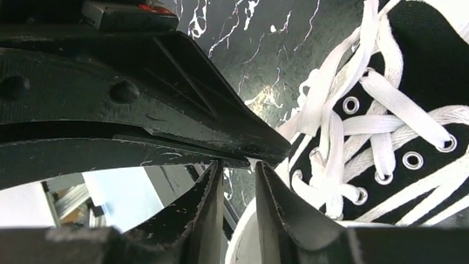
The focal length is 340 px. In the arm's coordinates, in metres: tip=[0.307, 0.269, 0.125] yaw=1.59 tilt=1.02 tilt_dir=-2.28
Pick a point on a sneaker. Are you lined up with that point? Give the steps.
Sneaker: at (401, 135)
Where the gripper would land if it went straight down: (241, 164)
Offset right in the picture ≈ 0.040 m
Offset up in the picture ≈ 0.011 m
Picture right, in the arm's axes = (cos(yaw), sin(yaw)) = (cos(1.59), sin(1.59)) = (-0.019, 1.000)
Picture up, in the arm's axes = (-sin(yaw), cos(yaw)) = (-1.000, -0.019)
Move = offset right × picture right + offset up × picture up = 0.040 × (-0.019, 1.000) + 0.011 × (-1.000, -0.019) = (-0.012, 0.040) m
New position = tip + move = (0.307, 0.269) + (-0.012, 0.040) = (0.295, 0.309) m
Distance to move = √((-0.012)² + 0.040²) = 0.042 m
Lined up (within 0.02 m)? 0.042 ≥ 0.02, so no
